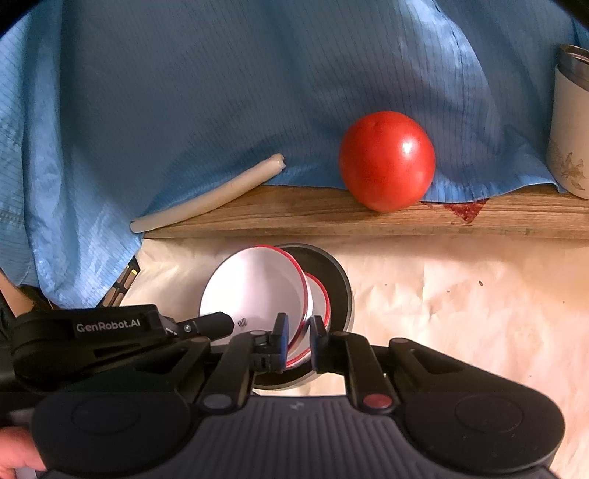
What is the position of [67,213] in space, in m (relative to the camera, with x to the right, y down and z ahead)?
(-0.277, -0.050, 0.235)

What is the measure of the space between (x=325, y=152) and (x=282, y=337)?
0.609 feet

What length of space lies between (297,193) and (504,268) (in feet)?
0.659

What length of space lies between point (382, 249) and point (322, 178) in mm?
85

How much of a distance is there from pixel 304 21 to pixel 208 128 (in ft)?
0.508

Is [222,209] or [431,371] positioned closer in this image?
[431,371]

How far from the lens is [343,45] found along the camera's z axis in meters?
0.134

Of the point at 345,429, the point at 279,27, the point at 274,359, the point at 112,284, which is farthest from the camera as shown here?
the point at 112,284

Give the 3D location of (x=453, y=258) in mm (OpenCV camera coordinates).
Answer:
(136, 3, 211)

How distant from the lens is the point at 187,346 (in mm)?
81

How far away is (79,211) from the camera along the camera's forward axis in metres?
0.268

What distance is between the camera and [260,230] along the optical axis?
24.8 cm

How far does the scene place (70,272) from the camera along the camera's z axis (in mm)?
271

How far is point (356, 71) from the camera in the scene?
0.499ft

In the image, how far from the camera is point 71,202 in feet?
0.809

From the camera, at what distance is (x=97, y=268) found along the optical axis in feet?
1.028

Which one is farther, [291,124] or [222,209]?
[222,209]

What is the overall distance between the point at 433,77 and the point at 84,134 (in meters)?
0.350

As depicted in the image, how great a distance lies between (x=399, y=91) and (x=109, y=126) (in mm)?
293

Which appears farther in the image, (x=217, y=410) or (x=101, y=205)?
(x=101, y=205)

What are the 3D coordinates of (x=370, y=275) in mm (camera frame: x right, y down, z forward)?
(65, 19, 241)

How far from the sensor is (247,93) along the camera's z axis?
209 millimetres

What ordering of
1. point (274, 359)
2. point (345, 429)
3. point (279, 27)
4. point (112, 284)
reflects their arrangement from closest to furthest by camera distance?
point (345, 429)
point (274, 359)
point (279, 27)
point (112, 284)
